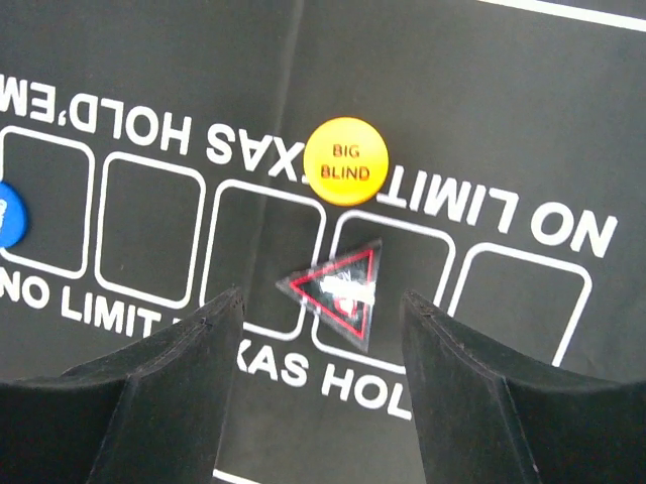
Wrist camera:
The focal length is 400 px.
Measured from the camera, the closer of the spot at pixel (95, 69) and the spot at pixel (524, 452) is the spot at pixel (524, 452).
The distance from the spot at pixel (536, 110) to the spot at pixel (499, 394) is 19.4cm.
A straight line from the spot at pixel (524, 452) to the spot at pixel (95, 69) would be 28.9cm long.
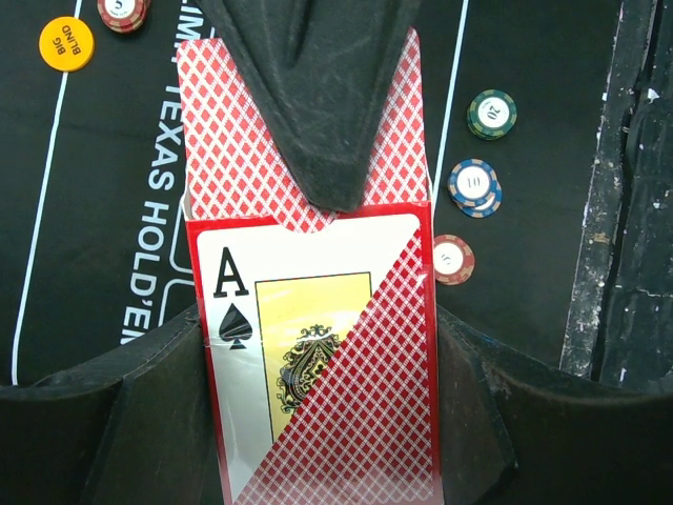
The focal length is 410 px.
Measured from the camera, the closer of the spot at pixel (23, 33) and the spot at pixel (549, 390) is the spot at pixel (549, 390).
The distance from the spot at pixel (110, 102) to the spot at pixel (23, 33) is 10.4cm.
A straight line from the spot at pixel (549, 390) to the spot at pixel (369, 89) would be 7.1cm long.
